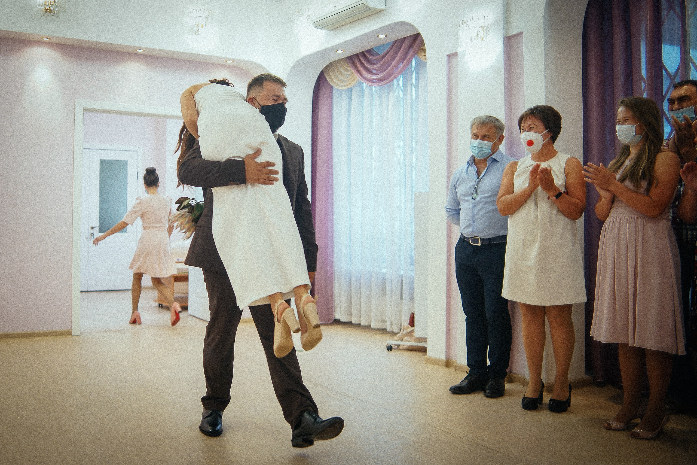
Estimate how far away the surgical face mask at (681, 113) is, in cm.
300.0
